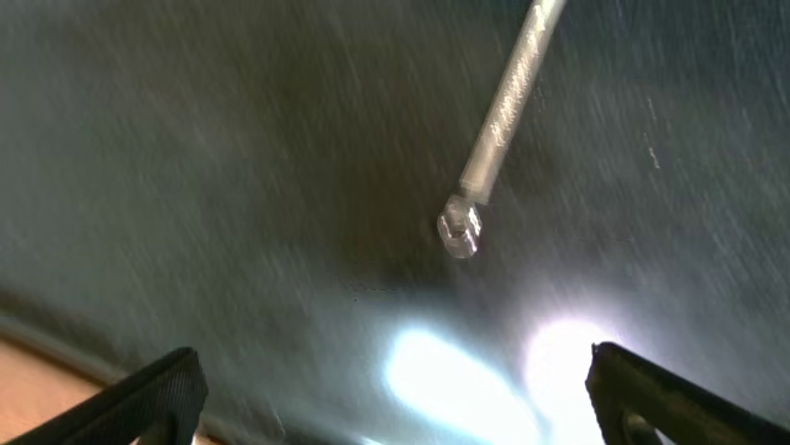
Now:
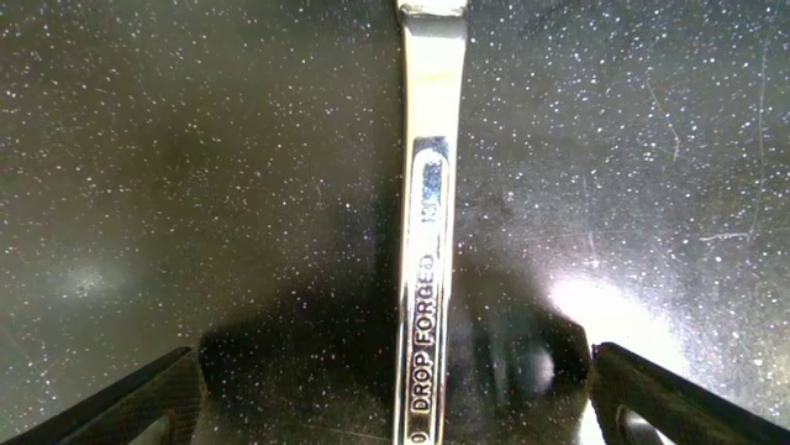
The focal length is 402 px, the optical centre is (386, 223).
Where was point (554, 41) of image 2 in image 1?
[607, 0]
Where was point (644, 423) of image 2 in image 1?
on the gripper
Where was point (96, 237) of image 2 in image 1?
[396, 29]
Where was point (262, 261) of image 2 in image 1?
[457, 55]
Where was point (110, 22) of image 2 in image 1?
out of view
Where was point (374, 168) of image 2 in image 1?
[514, 31]
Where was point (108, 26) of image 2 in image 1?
out of view
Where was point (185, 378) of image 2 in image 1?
on the gripper
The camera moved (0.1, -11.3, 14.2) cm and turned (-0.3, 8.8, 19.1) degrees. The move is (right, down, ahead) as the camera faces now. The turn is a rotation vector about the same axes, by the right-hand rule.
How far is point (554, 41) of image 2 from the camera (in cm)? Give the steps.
In image 1: (607, 0)
Lens distortion: small
Corrected for the turn = (607, 0) rotated by (0.3, -8.8, -19.1) degrees = (455, -38)
Shift in x = 455 - 554 = -99 px
Pixels from centre = 455 - 386 = 69 px
Depth = (focal length · move right - pixels from centre · move ahead) / shift = (402 · 0.1 - 69 · 14.2) / (-99) = (40.2 - 979.8) / (-99) = -939.6 / (-99) = 9.5 cm
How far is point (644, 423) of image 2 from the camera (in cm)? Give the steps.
In image 1: it moves with the camera, so can't triangulate
Depth ≈ 6.8 cm
